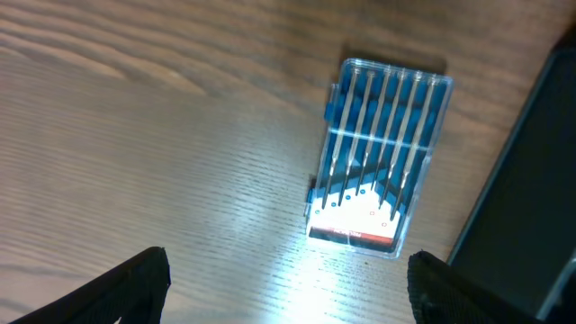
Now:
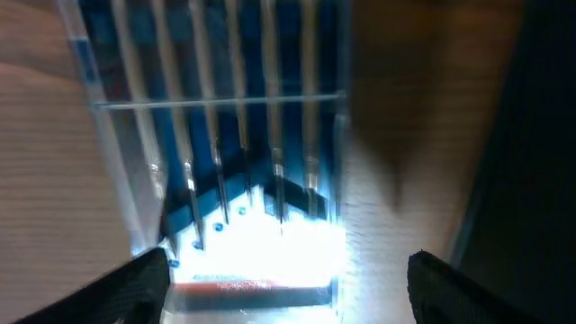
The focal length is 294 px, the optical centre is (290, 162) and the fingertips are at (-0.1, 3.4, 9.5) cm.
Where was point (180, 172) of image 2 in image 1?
[344, 165]
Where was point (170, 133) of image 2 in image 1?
[347, 147]
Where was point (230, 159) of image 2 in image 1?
[369, 165]
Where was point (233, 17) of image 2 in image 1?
[394, 109]
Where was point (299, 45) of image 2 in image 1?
[417, 126]
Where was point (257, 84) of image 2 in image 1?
[393, 136]
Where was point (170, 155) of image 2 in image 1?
[343, 156]
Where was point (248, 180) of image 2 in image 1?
[375, 177]
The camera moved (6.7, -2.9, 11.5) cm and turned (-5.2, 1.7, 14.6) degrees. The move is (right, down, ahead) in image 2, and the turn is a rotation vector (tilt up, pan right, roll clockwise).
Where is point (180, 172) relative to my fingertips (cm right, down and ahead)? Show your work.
In image 1: (344, 165)
Lens distortion: small
Without the rotation = (344, 165) rotated by (5.2, -1.7, -14.6) degrees = (331, 126)
Parallax in x = 331 − 180 = 151 px
Pixels from centre = 331 − 290 = 41 px
Depth = (focal length × move right − pixels from centre × move ahead) / parallax = (294 × 6.7 − 41 × 11.5) / 151 = (1969.8 − 471.5) / 151 = 1498.3 / 151 = 9.9 cm
Right of the camera = (x − centre x) × depth / focal length = (180 − 290) × 9.9 / 294 = -3.7 cm
Down from the camera = (y − centre y) × depth / focal length = (172 − 162) × 9.9 / 294 = 0.3 cm
Offset = (right, down, depth) − fingertips = (-3.7, 0.3, 9.9) − (-0.1, 3.4, 9.5) = (-3.6, -3.1, 0.4) cm
Between the fingers? no
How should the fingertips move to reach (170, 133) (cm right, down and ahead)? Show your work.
In image 1: (347, 147)
Lens distortion: small
Without the rotation = (347, 147) rotated by (5.2, -1.7, -14.6) degrees = (330, 108)
Parallax in x = 330 − 170 = 160 px
Pixels from centre = 330 − 290 = 40 px
Depth = (focal length × move right − pixels from centre × move ahead) / parallax = (294 × 6.7 − 40 × 11.5) / 160 = (1969.8 − 460) / 160 = 1509.8 / 160 = 9.4 cm
Right of the camera = (x − centre x) × depth / focal length = (170 − 290) × 9.4 / 294 = -3.8 cm
Down from the camera = (y − centre y) × depth / focal length = (133 − 162) × 9.4 / 294 = -0.9 cm
Offset = (right, down, depth) − fingertips = (-3.8, -0.9, 9.4) − (-0.1, 3.4, 9.5) = (-3.7, -4.3, -0.1) cm
Between the fingers? no
